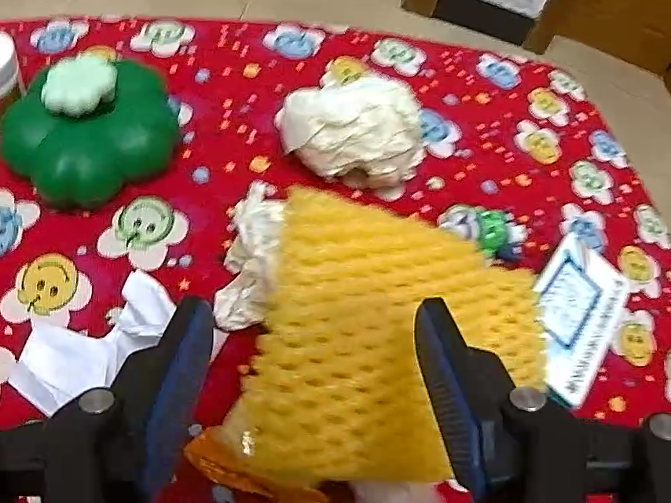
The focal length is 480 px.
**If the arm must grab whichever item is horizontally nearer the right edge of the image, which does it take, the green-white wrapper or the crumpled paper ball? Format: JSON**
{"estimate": "the green-white wrapper"}

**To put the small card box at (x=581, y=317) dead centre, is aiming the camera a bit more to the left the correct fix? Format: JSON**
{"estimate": "no"}

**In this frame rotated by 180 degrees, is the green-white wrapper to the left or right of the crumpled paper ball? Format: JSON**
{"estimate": "left"}

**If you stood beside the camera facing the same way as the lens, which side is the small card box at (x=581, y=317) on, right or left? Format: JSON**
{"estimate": "right"}

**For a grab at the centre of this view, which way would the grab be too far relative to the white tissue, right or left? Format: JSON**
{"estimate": "right"}

